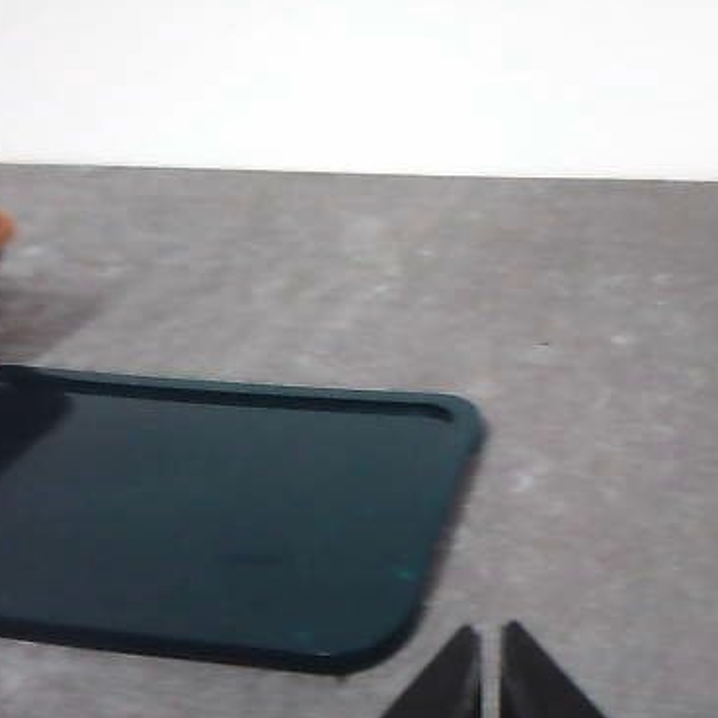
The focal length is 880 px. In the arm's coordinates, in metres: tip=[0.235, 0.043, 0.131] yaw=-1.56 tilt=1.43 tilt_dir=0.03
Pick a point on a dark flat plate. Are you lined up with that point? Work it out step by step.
Dark flat plate: pixel (180, 506)
Going straight down, the gripper lands: below the picture
Gap right in the picture ~ -0.130 m
Gap up in the picture ~ 0.196 m
Picture right, in the arm's axes = (cos(yaw), sin(yaw)) = (cos(-1.56), sin(-1.56)) = (0.011, -1.000)
Picture up, in the arm's axes = (-sin(yaw), cos(yaw)) = (1.000, 0.011)
Move = gap right * picture right + gap up * picture up = -0.130 * (0.011, -1.000) + 0.196 * (1.000, 0.011) = (0.195, 0.132) m
New position = tip + move = (0.235, 0.043) + (0.195, 0.132) = (0.430, 0.175) m
Distance to move = sqrt(0.195**2 + 0.132**2) = 0.235 m
Lined up (within 0.02 m)? 0.235 >= 0.02, so no
